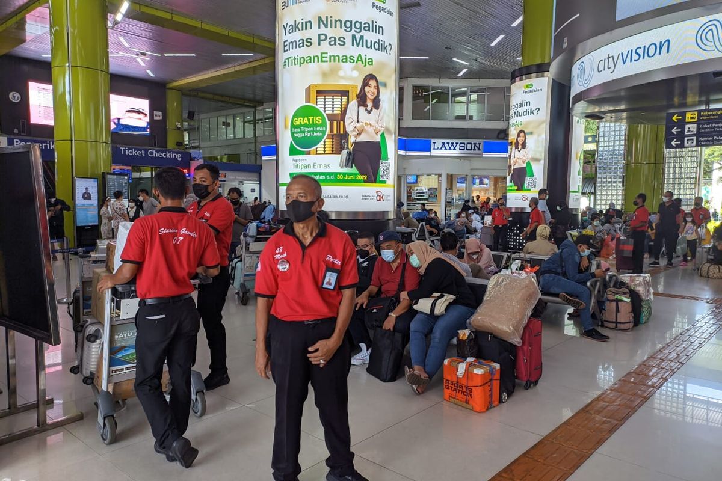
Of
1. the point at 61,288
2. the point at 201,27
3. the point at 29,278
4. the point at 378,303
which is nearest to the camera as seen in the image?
the point at 29,278

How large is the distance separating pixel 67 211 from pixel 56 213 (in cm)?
104

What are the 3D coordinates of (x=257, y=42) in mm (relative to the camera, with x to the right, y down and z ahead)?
(-3629, -6931, 17562)

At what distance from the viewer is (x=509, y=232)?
39.9 feet

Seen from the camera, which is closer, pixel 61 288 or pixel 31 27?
pixel 61 288

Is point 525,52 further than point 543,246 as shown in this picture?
Yes

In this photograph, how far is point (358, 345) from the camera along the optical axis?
500cm

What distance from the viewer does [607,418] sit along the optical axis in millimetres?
3617

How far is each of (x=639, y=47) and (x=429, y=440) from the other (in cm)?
254

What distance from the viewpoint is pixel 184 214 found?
9.69ft

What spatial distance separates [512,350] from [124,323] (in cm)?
296

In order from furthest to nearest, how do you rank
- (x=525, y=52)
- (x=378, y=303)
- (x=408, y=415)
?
(x=525, y=52)
(x=378, y=303)
(x=408, y=415)

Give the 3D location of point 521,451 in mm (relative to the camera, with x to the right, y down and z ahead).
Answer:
(1000, 1315, 3133)

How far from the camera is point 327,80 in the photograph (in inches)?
230

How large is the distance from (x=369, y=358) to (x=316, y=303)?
2.52 meters

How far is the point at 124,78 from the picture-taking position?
75.0 feet

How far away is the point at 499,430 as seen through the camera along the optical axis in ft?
11.2

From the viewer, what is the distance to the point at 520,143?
12.6 metres

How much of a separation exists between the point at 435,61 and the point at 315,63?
1679 centimetres

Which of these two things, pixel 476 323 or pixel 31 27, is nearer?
pixel 476 323

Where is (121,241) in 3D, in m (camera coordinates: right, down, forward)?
(-1.50, 0.01, 3.15)

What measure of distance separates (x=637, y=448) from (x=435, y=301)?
5.61ft

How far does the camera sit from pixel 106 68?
42.4 ft
